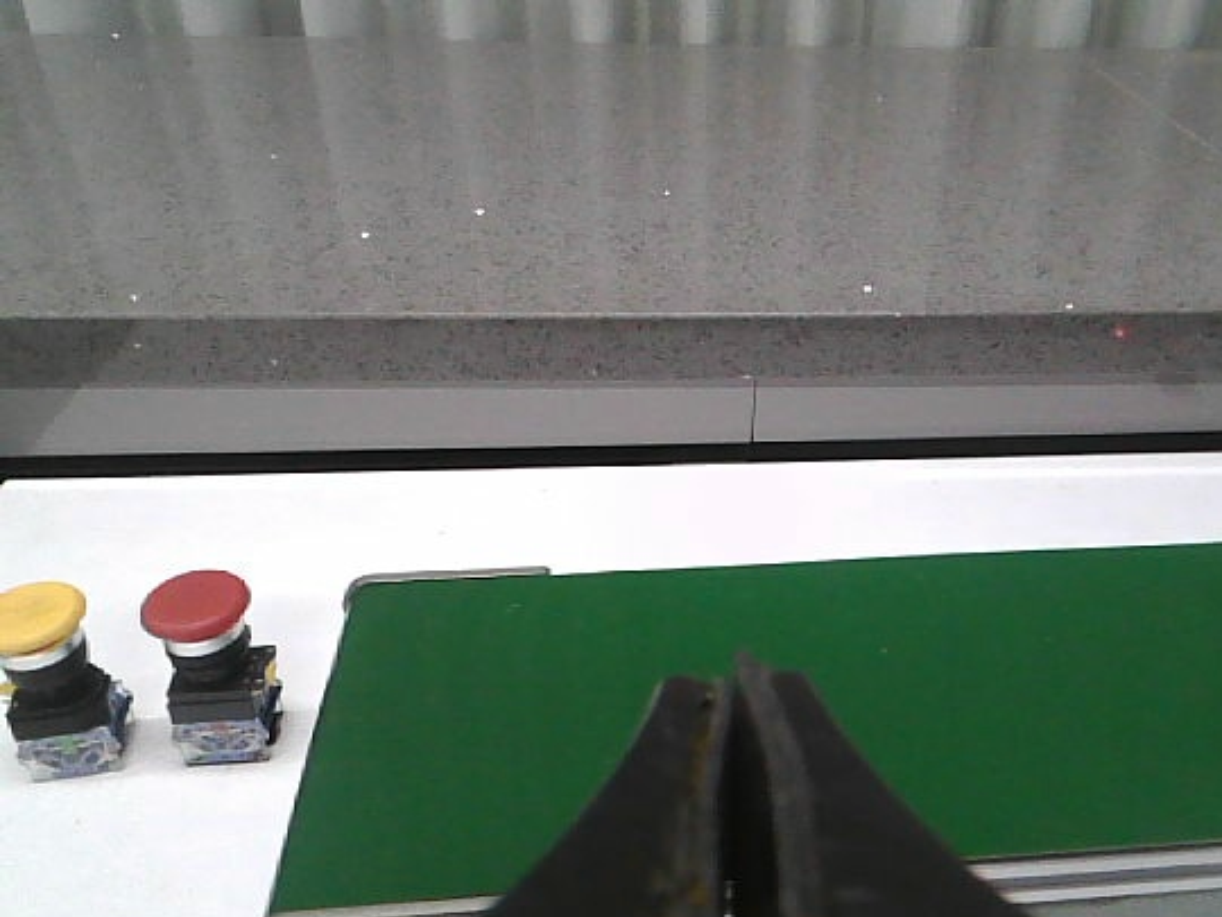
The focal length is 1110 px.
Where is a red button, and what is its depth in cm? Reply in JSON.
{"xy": [198, 605], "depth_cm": 42.2}
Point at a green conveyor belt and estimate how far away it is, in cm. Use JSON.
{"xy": [1209, 691], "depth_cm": 40.1}
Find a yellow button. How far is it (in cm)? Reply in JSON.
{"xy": [41, 612], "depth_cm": 41.6}
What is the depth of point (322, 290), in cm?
60.3
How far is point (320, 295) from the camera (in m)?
0.598
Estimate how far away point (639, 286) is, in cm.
61.9
